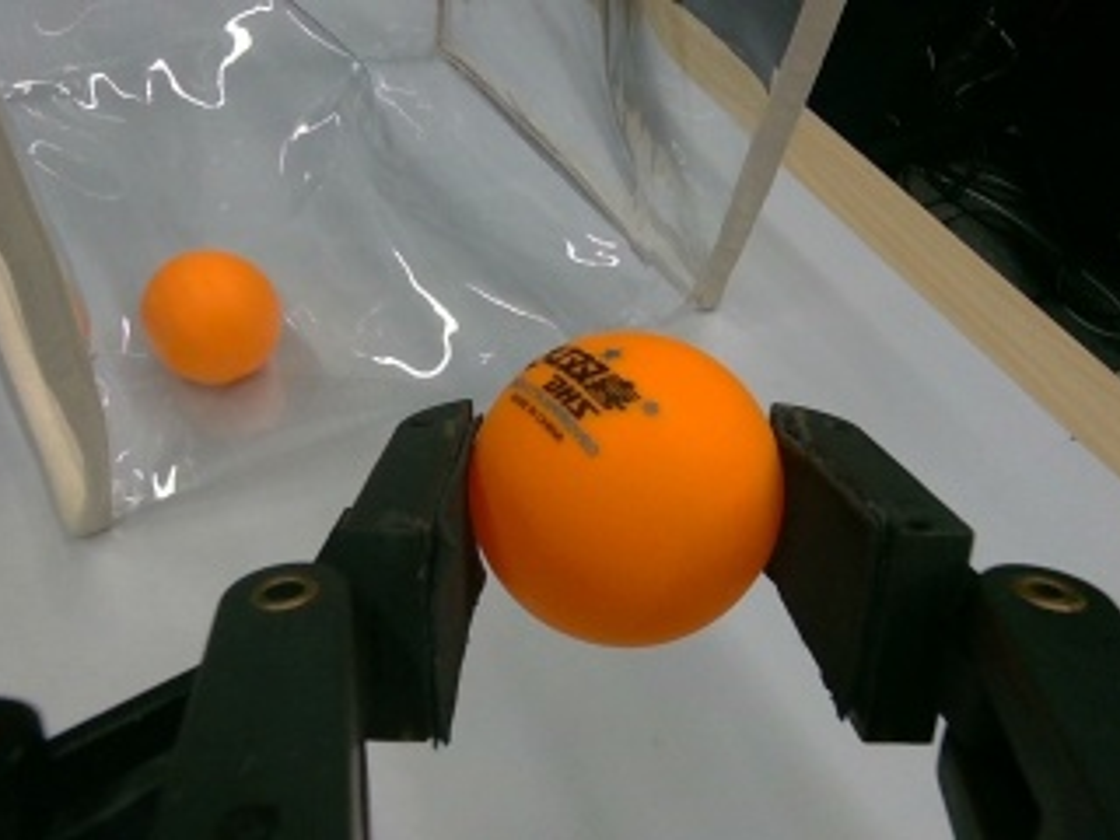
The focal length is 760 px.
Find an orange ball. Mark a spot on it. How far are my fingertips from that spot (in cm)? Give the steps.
Where the fingertips would meet: pixel (619, 463), depth: about 11.2 cm
Orange ball: pixel (624, 484), depth: about 7.0 cm
Forward = object depth - fingertip depth = 7.0 - 11.2 = -4.2 cm
Right of the fingertips: about -0.3 cm
Down from the fingertips: about 0.0 cm
Straight-line distance = sqrt(forward^2 + right^2 + down^2) = sqrt((-4.2)^2 + (-0.3)^2 + 0.0^2) = 4.2 cm
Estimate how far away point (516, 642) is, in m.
0.216
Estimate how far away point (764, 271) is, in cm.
34.0
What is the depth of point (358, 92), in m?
0.344
